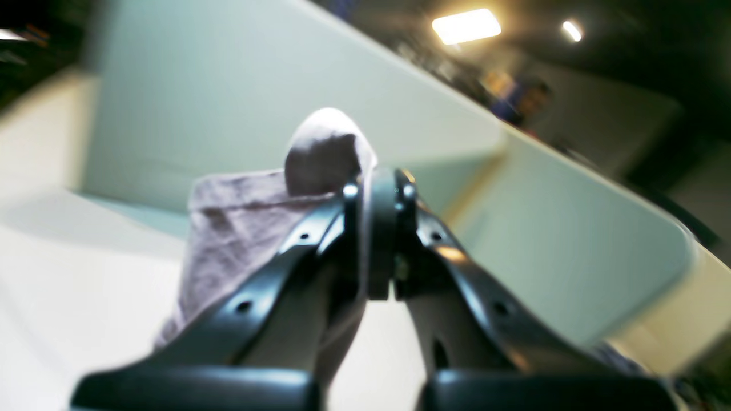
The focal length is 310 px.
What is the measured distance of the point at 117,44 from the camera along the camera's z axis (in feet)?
1.43

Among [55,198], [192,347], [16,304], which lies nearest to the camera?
[192,347]

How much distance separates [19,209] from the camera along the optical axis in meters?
0.45

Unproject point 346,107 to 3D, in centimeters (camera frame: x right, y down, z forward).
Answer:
(-4.7, -18.9, 57.6)

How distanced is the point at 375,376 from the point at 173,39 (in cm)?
60.1

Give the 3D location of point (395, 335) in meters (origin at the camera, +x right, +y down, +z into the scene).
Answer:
(0.045, 0.244, 0.594)

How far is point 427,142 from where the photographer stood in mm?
669

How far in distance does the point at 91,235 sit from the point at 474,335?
1.967ft

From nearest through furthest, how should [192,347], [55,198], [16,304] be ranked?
1. [192,347]
2. [16,304]
3. [55,198]

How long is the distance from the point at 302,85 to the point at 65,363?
48.0cm

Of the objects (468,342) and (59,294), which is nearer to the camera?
(468,342)

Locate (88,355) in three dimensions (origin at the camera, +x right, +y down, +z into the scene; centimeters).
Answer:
(-31.2, 16.2, 33.5)

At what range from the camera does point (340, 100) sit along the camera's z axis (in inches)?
22.37

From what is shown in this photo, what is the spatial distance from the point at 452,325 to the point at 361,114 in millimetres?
560

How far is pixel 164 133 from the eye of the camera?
20.24 inches

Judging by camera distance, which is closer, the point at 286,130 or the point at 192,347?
the point at 192,347

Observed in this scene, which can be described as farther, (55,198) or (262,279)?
(55,198)

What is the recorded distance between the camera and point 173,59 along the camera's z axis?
0.47 metres

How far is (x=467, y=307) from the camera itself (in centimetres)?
6.6

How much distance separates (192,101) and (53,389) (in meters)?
0.41

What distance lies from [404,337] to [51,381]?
0.49 metres

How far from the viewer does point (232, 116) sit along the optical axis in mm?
531
